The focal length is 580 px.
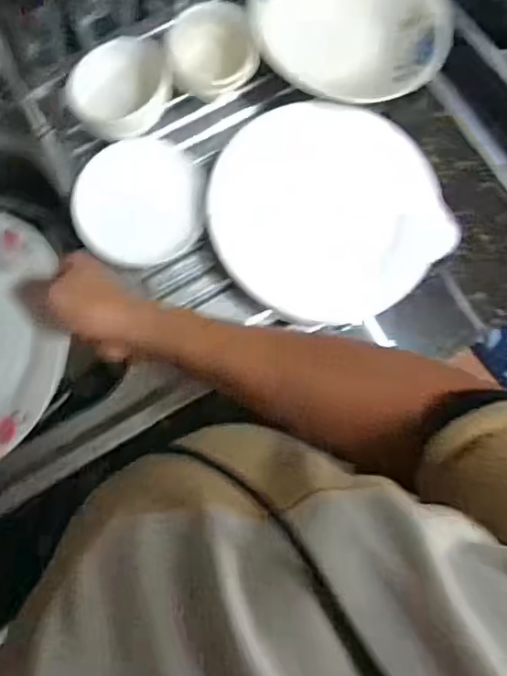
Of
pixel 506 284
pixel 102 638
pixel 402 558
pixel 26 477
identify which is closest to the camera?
pixel 402 558

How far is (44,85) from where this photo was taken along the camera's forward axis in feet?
2.03

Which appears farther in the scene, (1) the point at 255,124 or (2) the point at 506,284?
(2) the point at 506,284

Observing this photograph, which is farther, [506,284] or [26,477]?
[506,284]

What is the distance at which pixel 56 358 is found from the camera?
510 mm

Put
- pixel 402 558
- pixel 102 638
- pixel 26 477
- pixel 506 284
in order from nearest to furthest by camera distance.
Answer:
pixel 402 558 → pixel 102 638 → pixel 26 477 → pixel 506 284

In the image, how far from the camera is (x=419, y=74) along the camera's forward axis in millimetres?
650

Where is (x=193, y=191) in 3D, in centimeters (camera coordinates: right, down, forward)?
(-6.7, -16.4, 62.7)

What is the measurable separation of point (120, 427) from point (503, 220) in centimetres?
50.9

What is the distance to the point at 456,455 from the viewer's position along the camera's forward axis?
37.1cm

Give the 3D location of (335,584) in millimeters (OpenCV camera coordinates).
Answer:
(28, 91, 251)

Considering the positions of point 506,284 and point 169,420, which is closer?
point 169,420

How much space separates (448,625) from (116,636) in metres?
0.14

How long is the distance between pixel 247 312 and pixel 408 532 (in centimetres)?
40.8

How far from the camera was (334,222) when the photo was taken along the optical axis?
26.03 inches

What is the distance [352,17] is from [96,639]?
2.203ft

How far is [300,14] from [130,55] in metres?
0.21

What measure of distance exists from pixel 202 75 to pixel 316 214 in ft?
0.70

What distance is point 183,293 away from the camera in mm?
648

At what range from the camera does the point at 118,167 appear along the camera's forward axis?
628 millimetres

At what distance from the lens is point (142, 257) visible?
64.2 centimetres

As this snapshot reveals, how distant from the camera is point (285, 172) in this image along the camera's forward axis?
25.31 inches

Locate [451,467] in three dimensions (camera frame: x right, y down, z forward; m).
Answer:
(0.108, 0.068, 0.371)
